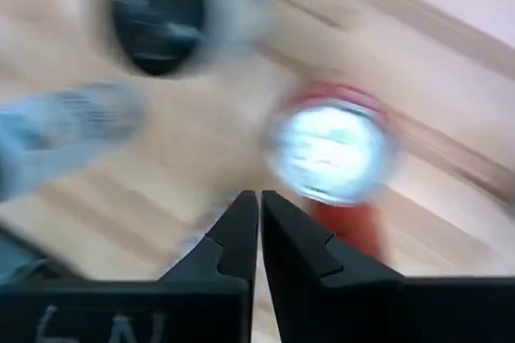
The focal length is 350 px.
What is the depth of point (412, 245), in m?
0.299
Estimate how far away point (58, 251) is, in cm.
41.2
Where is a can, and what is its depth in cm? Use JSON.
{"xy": [13, 145], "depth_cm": 18.6}
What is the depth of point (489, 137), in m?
0.259
